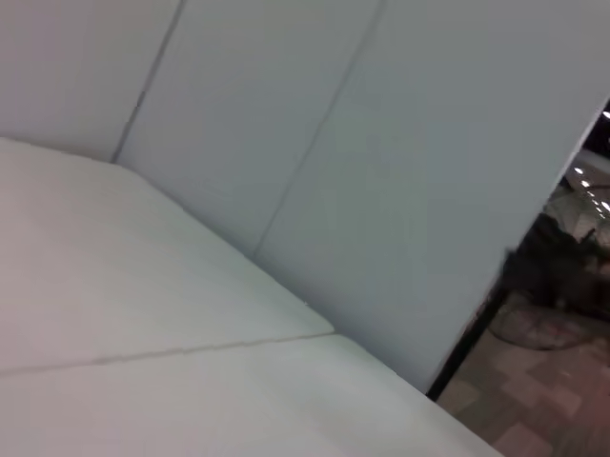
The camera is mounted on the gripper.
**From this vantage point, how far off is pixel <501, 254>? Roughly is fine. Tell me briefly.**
The camera sees pixel <501, 254> at a depth of 84 cm.

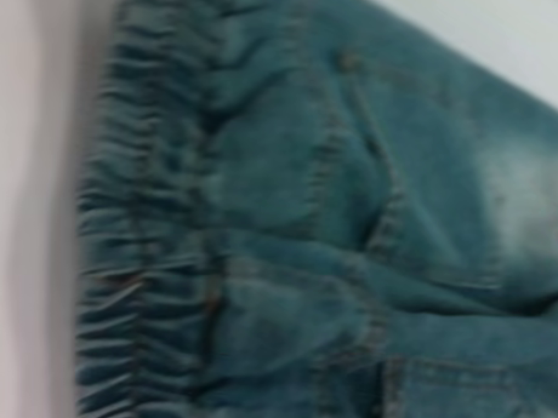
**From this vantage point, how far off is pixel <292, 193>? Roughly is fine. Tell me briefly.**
The camera sees pixel <292, 193> at a depth of 32 cm.

